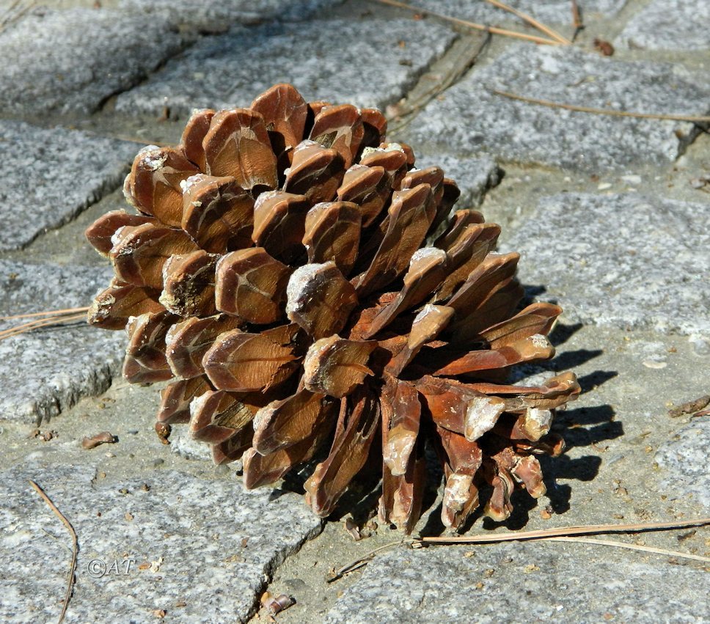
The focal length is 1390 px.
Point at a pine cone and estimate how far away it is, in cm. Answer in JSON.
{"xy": [328, 308], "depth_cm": 30.4}
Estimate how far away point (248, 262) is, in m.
0.297
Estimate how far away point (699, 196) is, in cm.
42.3
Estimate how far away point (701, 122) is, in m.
0.453
